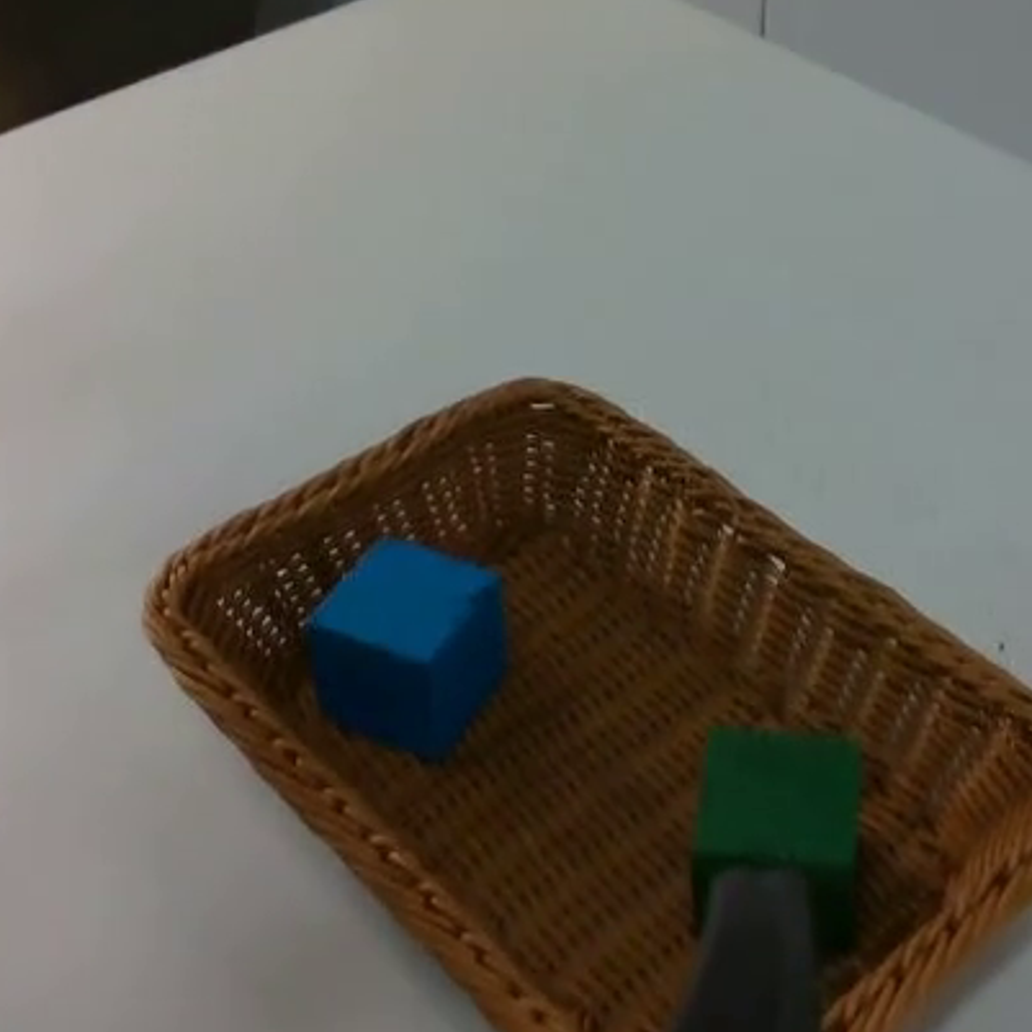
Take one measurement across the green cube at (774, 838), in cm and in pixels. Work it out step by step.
Physical size ~ 4.7 cm
Edges: (696, 835), (855, 843)
Size in pixels = sqrt((855 - 696)**2 + (843 - 835)**2) = 159 px
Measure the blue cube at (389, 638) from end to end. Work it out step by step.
Physical size ~ 7.3 cm
Edges: (315, 610), (500, 681)
Size in pixels = sqrt((500 - 315)**2 + (681 - 610)**2) = 198 px
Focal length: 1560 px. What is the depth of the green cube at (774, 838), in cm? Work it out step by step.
Distance = focal length * physical size / size in pixels = 1560 * 4.7 / 159 = 46.1 cm
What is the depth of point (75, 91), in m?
1.384
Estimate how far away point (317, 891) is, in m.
0.522
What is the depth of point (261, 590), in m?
0.563
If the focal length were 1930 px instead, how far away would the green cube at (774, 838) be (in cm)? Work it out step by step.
Distance = focal length * physical size / size in pixels = 1930 * 4.7 / 159 = 57.1 cm
